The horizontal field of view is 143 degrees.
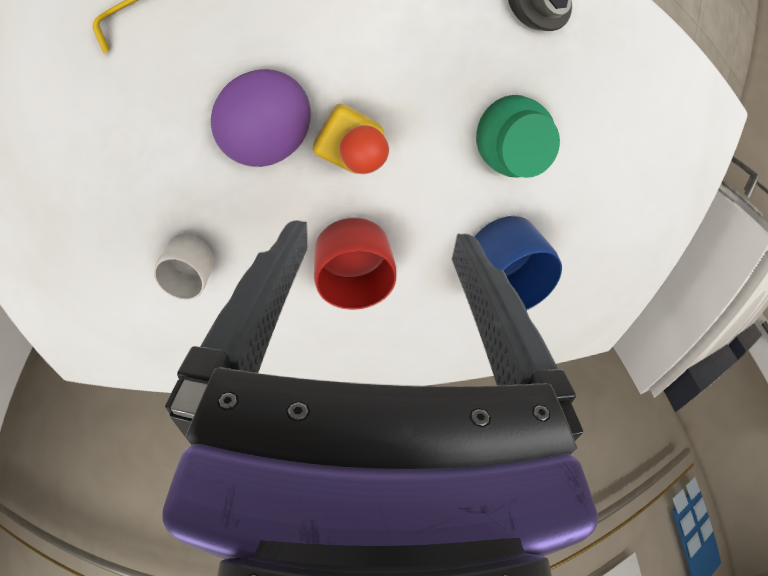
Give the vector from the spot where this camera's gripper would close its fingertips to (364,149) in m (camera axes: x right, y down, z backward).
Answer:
(-0.015, -0.087, -0.069)

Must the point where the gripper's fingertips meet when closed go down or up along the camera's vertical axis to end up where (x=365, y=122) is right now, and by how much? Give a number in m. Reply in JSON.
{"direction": "up", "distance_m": 0.126}

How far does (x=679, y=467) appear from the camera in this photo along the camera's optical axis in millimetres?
1305

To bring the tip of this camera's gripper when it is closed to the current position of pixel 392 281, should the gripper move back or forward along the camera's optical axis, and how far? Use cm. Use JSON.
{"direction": "forward", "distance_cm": 20.2}

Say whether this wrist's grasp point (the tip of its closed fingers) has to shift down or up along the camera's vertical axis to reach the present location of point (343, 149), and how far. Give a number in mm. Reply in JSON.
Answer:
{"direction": "up", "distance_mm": 91}

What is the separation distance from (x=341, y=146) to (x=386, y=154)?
0.129ft

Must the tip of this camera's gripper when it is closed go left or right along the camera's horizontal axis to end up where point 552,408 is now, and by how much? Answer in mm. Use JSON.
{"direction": "right", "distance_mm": 40}

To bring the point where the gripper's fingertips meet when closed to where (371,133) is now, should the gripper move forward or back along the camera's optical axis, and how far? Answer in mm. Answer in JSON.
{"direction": "forward", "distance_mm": 67}

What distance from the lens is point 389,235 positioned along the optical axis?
15.31 inches

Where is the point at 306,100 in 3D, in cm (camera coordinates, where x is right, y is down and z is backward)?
(-7.2, -17.5, -24.6)

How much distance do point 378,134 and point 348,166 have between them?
3.8 centimetres

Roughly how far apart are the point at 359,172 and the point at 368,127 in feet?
0.133

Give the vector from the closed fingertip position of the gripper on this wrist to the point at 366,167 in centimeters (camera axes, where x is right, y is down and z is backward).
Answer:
(-1.3, -7.5, -8.0)

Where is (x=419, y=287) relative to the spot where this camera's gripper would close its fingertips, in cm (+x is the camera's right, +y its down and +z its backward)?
(5.5, 2.5, -29.7)

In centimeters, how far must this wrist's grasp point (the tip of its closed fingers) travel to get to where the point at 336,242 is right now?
17.0

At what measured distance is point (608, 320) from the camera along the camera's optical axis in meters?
0.667

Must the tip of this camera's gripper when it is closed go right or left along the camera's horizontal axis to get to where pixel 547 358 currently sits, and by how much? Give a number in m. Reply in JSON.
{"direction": "right", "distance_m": 0.053}

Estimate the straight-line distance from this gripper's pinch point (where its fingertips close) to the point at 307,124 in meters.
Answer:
0.173

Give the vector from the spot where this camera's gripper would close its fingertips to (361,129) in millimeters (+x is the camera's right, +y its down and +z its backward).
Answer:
(-18, -106, -68)

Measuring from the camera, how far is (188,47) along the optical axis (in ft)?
0.617
